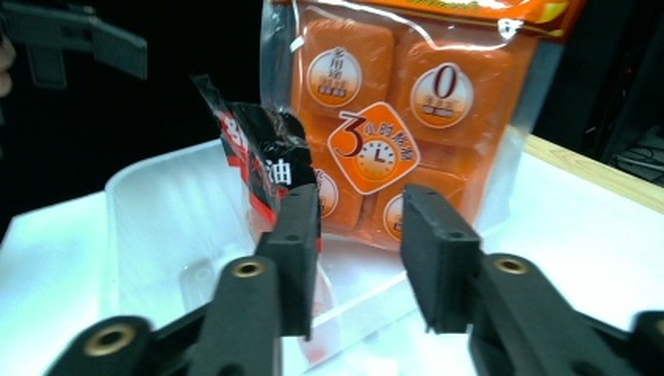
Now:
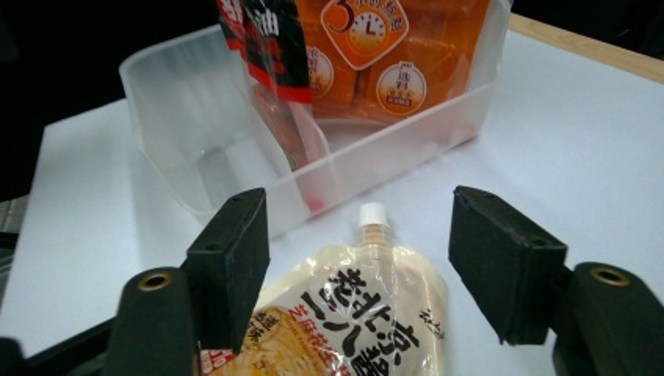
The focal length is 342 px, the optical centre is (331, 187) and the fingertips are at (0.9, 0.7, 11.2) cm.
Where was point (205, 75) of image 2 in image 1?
[200, 186]
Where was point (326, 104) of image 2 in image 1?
[329, 223]
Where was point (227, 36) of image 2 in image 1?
[228, 153]
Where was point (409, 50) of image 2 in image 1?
[419, 180]
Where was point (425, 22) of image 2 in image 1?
[436, 155]
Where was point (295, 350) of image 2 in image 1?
out of view
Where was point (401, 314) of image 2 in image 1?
out of view
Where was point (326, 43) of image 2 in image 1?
[332, 165]
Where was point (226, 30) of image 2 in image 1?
[227, 147]
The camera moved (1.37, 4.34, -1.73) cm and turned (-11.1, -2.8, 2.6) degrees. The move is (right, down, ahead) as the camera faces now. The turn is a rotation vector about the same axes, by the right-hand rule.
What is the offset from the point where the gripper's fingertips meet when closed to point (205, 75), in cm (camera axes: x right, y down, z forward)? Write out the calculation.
Match in image 1: (200, 186)
Lens distortion: small
Corrected for the turn = (200, 186) rotated by (11.1, 2.8, -2.6) degrees = (215, 125)
Shift in y = 125 - 75 = 50 px
Pixels from centre = 125 - 187 = -62 px
Depth = (focal length · move down - pixels from centre · move ahead) / shift = (342 · 4.34 - (-62) · (-1.73)) / 50 = (1484.28 - 107.26) / 50 = 1377.02 / 50 = 27.5 cm
Right of the camera = (x - centre x) · depth / focal length = (205 - 331) · 27.5 / 342 = -10.1 cm
Down from the camera = (y - centre y) · depth / focal length = (75 - 187) · 27.5 / 342 = -9.0 cm
From the fingertips = (right, down, depth) - fingertips = (-10.1, -9.0, 27.5) - (0.9, 0.7, 11.2) = (-11.0, -9.7, 16.3) cm
Between the fingers? no
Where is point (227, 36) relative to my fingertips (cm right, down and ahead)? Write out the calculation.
Match in image 1: (228, 153)
Lens distortion: small
Corrected for the turn = (228, 153) rotated by (11.1, 2.8, -2.6) degrees = (240, 89)
Shift in y = 89 - 36 = 53 px
Pixels from centre = 89 - 187 = -98 px
Depth = (focal length · move down - pixels from centre · move ahead) / shift = (342 · 4.34 - (-98) · (-1.73)) / 53 = (1484.28 - 169.54) / 53 = 1314.74 / 53 = 24.8 cm
Right of the camera = (x - centre x) · depth / focal length = (227 - 331) · 24.8 / 342 = -7.5 cm
Down from the camera = (y - centre y) · depth / focal length = (36 - 187) · 24.8 / 342 = -10.9 cm
From the fingertips = (right, down, depth) - fingertips = (-7.5, -10.9, 24.8) - (0.9, 0.7, 11.2) = (-8.4, -11.6, 13.6) cm
Between the fingers? no
